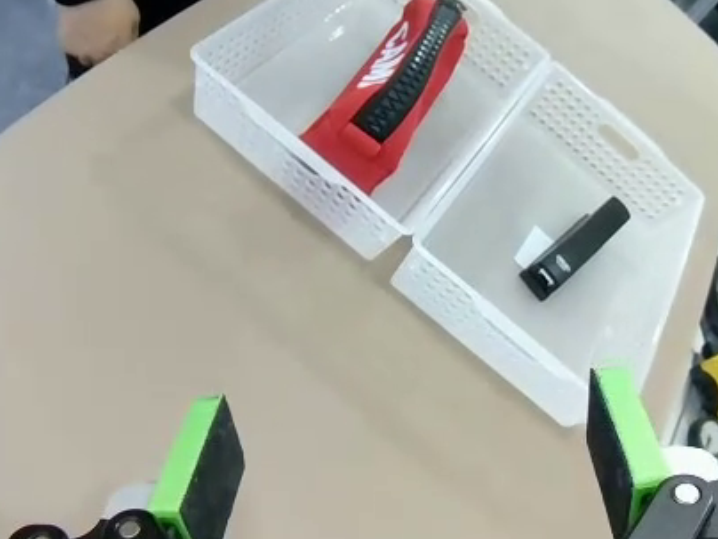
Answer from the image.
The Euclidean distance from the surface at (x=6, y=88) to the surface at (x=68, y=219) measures 126 centimeters.
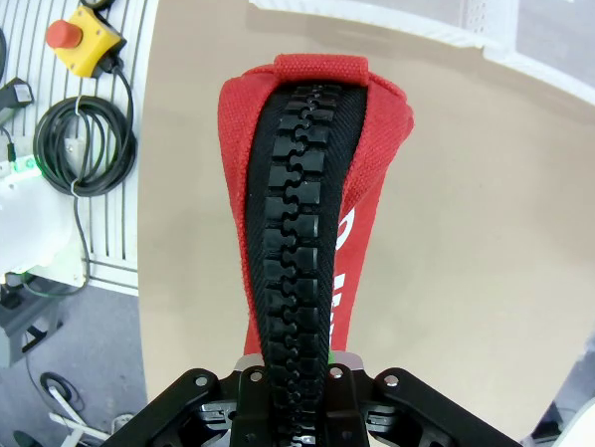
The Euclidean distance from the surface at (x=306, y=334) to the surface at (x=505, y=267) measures 35 centimeters.
